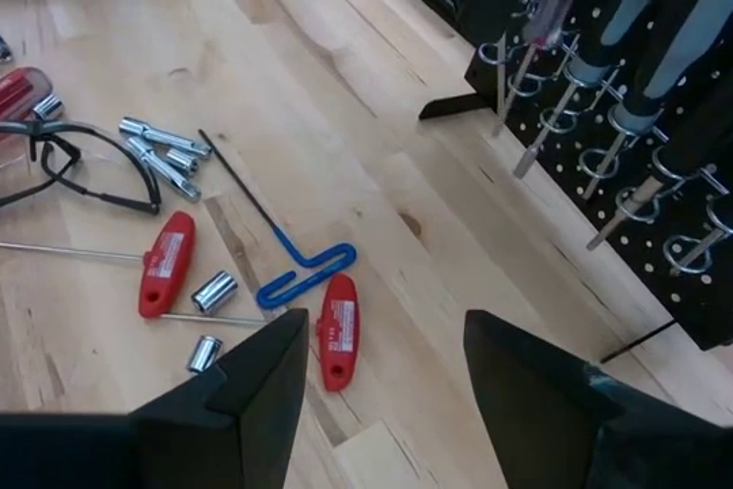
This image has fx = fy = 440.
[INFO] sideways alignment to the blue hex key at (308,279) (cm; count right as positive): -3.7
[INFO] the blue hex key at (308,279) distance along gripper axis (cm): 17.6
